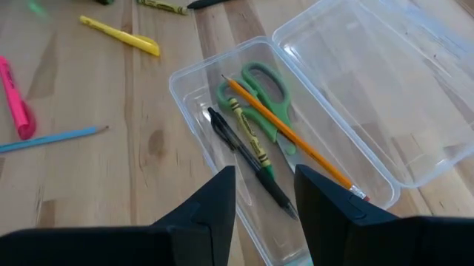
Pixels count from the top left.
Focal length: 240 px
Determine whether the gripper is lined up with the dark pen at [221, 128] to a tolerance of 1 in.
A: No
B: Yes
A
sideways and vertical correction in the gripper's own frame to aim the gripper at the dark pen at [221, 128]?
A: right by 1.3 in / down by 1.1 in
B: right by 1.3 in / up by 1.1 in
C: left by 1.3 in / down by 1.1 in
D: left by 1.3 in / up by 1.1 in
C
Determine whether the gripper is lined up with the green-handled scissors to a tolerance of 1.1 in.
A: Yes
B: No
A
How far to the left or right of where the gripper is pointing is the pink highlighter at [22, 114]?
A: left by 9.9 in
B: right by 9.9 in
A
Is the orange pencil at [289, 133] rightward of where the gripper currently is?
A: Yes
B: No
A
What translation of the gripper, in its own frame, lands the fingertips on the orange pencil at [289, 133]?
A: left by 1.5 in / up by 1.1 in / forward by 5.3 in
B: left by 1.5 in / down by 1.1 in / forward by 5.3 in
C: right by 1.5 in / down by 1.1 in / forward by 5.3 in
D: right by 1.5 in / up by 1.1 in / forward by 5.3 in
C
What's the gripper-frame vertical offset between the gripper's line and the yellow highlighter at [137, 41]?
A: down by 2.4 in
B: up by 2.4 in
B
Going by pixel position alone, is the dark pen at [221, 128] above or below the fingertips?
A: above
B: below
A
